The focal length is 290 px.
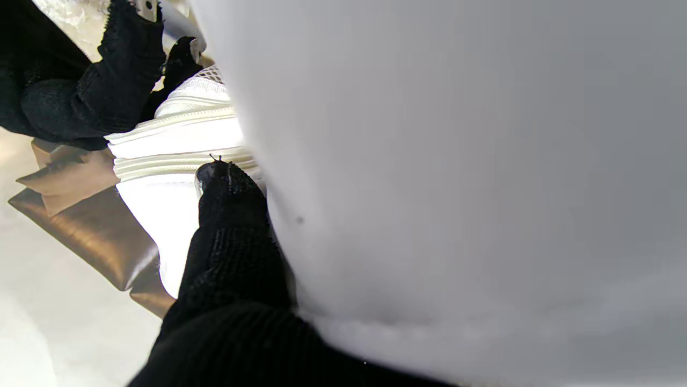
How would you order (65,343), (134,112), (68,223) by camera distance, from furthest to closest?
(68,223), (65,343), (134,112)

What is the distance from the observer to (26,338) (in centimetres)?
41.9

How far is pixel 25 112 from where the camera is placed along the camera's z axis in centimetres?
12.6

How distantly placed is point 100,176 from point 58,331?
1.106 feet

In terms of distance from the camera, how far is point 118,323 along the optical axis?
1.424ft

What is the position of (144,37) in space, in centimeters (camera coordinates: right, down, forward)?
(-7.5, -6.5, 11.4)

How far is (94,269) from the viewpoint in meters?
0.487

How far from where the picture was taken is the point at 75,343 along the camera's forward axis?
41.5cm

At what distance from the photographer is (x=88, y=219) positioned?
0.560m

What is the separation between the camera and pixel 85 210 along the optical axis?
57.2 cm

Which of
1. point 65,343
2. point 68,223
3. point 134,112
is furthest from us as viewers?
point 68,223

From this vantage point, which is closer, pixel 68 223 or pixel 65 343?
pixel 65 343

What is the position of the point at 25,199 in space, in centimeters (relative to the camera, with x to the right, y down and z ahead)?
(-64.3, -0.9, 59.5)

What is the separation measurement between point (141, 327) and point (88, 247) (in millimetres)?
204

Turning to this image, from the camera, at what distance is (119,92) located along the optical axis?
0.395 ft

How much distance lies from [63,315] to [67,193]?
0.291 m

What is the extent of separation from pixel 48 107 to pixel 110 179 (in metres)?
0.621

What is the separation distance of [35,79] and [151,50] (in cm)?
5.7

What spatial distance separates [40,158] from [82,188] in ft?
0.618

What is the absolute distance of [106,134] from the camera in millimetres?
133

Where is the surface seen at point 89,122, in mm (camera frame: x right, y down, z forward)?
(-104, -34, 122)
